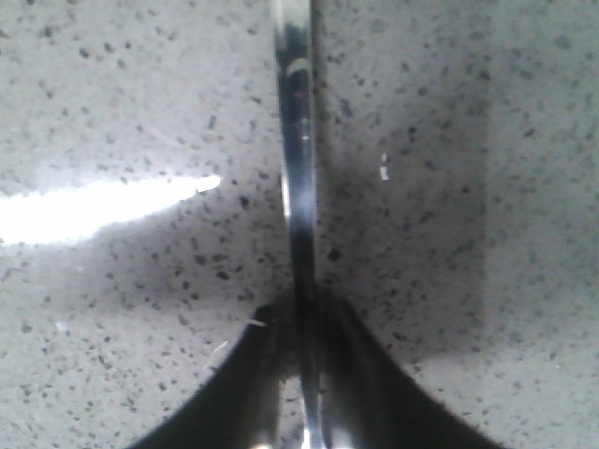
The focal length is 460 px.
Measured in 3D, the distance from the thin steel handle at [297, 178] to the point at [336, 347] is 40 mm.
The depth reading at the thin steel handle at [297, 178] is 111 mm.
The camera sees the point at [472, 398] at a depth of 133 mm.
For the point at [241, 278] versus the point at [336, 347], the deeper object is the point at [241, 278].
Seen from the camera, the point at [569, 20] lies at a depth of 104 mm.
